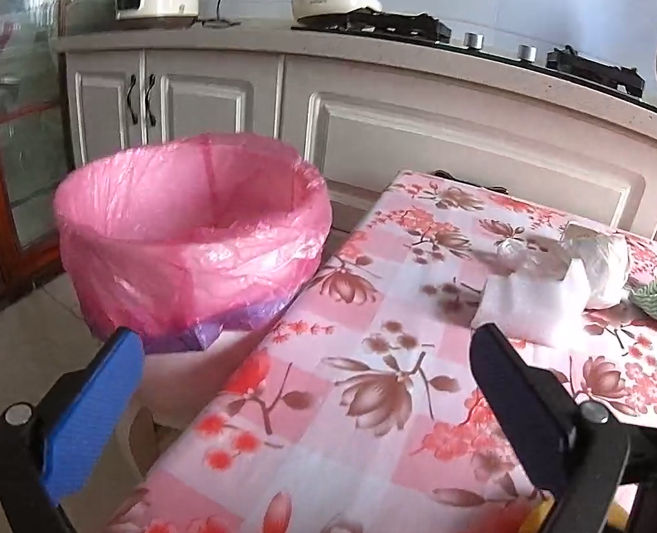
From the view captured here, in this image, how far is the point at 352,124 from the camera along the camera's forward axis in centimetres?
66.3

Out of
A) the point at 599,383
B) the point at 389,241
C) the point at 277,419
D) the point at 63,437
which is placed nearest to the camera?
the point at 63,437

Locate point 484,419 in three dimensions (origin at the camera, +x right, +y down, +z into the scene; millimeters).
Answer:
(104, 104, 239)

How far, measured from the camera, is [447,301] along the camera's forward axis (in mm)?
344

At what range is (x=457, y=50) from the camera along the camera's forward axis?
564 mm

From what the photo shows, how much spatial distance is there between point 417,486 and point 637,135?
604 mm

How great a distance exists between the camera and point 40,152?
1.068 metres

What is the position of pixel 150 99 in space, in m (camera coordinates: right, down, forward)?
(-0.419, -0.385, 0.807)

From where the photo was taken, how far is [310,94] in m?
0.661

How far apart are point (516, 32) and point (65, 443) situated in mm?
1230

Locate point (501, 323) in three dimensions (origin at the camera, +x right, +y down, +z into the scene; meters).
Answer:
(0.140, 0.049, 0.301)

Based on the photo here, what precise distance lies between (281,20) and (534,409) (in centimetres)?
135.4

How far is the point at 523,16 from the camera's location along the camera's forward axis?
86.0 cm

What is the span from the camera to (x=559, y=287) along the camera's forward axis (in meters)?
0.285

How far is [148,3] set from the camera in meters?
0.893

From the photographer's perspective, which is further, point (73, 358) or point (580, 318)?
point (73, 358)

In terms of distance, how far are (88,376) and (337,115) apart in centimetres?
65.9

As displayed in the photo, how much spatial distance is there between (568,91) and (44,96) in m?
1.450

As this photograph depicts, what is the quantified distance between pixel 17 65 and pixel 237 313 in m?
1.248

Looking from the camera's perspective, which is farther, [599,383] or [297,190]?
[297,190]

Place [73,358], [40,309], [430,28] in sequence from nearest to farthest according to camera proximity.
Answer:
[430,28] < [73,358] < [40,309]

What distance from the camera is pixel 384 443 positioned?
0.222 metres

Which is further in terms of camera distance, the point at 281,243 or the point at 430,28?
the point at 430,28
